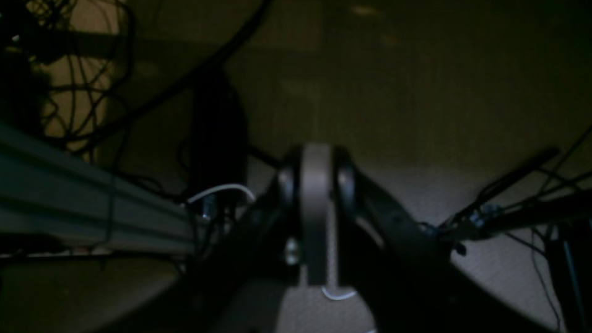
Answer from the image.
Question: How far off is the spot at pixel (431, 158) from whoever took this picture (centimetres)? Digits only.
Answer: 64.5

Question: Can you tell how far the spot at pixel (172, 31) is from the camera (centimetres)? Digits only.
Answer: 69.1

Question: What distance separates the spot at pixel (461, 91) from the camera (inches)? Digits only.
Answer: 26.3

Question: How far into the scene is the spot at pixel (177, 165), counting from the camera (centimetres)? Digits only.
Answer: 66.4

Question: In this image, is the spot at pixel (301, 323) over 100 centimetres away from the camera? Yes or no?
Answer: No.

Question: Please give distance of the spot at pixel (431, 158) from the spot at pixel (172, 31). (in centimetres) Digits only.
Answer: 55.7

